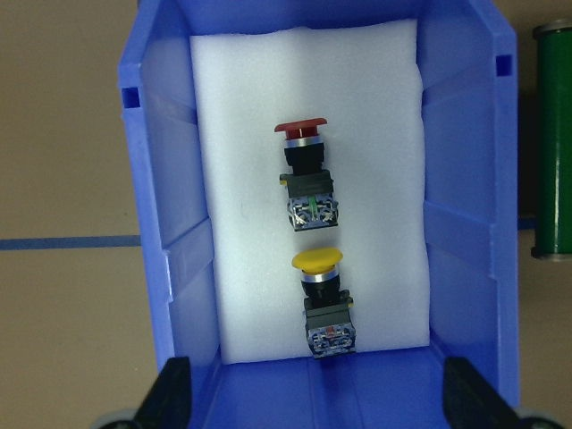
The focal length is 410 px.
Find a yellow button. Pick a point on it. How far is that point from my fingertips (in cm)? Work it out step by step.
Where the fingertips would meet: pixel (320, 364), depth ~ 16.0 cm
Yellow button: pixel (316, 261), depth ~ 30.1 cm
Ahead = object depth - fingertip depth = 30.1 - 16.0 = 14.1 cm
Right of the fingertips ~ 0.8 cm
Down from the fingertips ~ -2.5 cm
Distance = sqrt(ahead**2 + right**2 + down**2) = sqrt(14.1**2 + 0.8**2 + (-2.5)**2) = 14.3 cm
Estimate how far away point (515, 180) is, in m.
0.215
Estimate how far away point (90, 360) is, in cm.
37.8
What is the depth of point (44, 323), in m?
0.373
